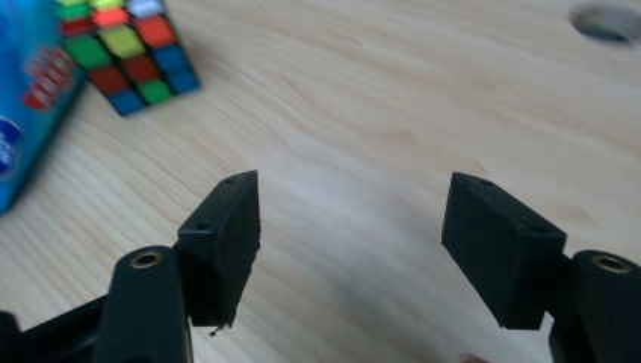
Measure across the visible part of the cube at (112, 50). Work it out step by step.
Real span ≈ 5.4 cm
Opposite edges: (80, 66), (170, 23)
Span in pixels = √((170 − 80)² + (66 − 23)²) = 100 px
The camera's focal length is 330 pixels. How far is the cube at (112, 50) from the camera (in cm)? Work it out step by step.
Depth = focal length × real span / span in pixels = 330 × 5.4 / 100 = 17.8 cm
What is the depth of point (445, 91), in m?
0.204
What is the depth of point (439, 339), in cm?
12.9
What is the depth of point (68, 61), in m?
0.212
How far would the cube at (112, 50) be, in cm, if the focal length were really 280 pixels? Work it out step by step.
Depth = focal length × real span / span in pixels = 280 × 5.4 / 100 = 15.1 cm
